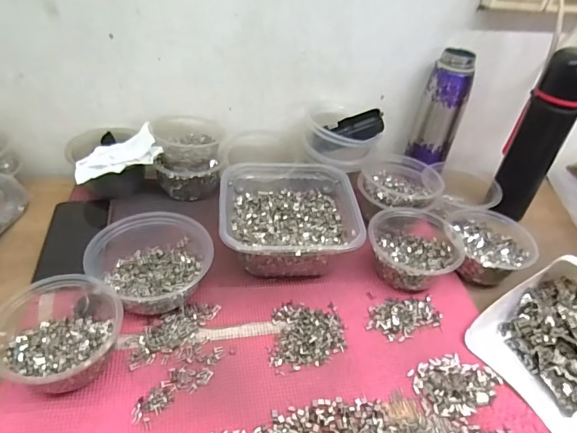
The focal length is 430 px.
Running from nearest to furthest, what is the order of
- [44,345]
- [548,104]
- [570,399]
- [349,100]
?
1. [44,345]
2. [570,399]
3. [548,104]
4. [349,100]

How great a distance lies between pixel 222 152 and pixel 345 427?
411 mm

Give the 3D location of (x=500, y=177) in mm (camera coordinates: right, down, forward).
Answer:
(324, -60, 664)

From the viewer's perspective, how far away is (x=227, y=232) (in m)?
0.503

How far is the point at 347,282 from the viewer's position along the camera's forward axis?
21.61 inches

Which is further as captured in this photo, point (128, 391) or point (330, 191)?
point (330, 191)

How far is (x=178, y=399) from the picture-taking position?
0.417 metres

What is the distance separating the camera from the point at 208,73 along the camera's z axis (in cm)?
64.4

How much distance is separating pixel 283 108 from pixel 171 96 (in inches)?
6.75

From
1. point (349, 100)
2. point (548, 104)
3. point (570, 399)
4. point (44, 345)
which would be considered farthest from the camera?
point (349, 100)

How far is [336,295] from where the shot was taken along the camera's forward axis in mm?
533

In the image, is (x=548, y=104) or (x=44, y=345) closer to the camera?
(x=44, y=345)

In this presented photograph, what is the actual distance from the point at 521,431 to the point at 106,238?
0.471 meters

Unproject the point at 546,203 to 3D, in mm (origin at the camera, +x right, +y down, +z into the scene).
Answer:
(424, -21, 714)

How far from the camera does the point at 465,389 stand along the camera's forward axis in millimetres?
441

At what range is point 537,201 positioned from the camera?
726mm

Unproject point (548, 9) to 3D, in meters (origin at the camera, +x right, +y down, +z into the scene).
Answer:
(0.374, -0.299, 0.624)

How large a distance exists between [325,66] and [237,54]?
0.440 ft

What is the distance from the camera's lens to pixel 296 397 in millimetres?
429

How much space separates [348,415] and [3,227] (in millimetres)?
499

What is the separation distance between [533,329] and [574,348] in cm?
4.5

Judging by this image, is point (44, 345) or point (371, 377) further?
point (371, 377)

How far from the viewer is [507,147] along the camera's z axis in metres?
0.648
